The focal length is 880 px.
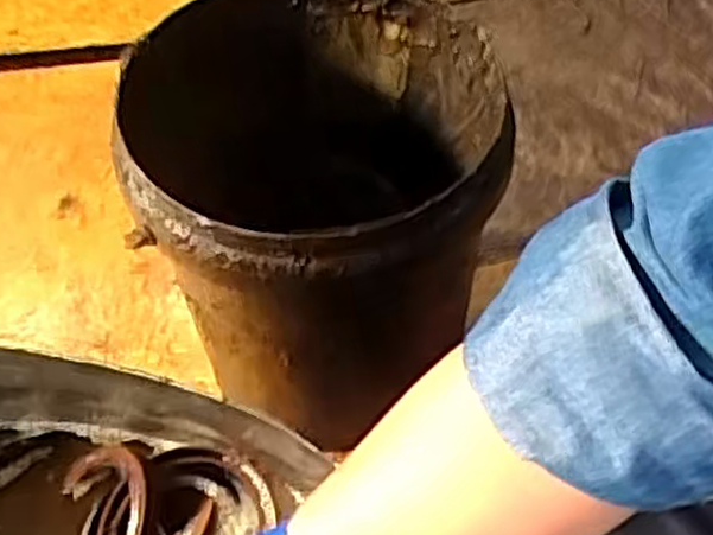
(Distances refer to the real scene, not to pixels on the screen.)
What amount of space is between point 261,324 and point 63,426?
0.165m

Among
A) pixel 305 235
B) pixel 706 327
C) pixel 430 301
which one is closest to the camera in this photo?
pixel 706 327

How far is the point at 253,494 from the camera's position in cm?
48.9

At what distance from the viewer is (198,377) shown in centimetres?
88.1

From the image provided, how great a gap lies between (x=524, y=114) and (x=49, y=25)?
57.1cm

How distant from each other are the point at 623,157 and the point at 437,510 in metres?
0.780

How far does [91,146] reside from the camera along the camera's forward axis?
996 millimetres

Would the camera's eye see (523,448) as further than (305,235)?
No

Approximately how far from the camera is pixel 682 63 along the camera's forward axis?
42.41 inches

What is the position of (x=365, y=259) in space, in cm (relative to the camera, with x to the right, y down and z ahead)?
(0.7, -0.6, 57.7)

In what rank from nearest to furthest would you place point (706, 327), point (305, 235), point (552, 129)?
point (706, 327) < point (305, 235) < point (552, 129)

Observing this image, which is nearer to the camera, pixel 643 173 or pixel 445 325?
pixel 643 173

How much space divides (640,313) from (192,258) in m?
0.378

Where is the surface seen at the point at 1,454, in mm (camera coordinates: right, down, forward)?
(-184, 97, 505)

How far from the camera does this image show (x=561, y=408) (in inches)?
11.70

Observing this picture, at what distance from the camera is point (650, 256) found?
0.282 m

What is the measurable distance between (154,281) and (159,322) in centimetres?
4.0

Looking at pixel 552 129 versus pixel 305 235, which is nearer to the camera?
pixel 305 235

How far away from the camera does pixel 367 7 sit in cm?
71.0

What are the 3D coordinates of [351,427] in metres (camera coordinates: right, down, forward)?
(-0.001, 0.138, 0.786)

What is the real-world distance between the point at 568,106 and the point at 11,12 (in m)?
0.682

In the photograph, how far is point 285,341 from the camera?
66.1cm

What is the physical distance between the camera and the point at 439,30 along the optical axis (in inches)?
27.08
